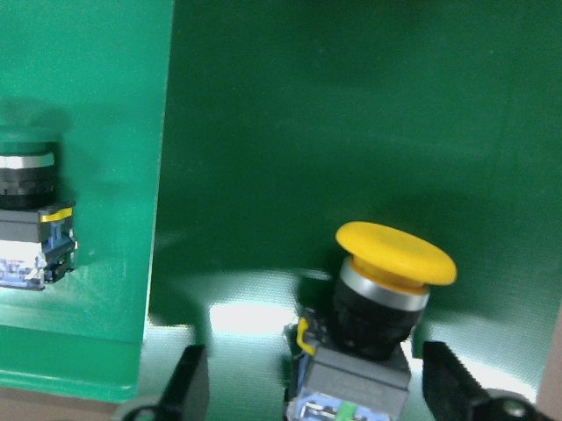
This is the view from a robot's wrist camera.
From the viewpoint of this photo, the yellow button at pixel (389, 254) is 12.6 cm away.
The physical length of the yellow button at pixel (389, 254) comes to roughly 3.8 cm.
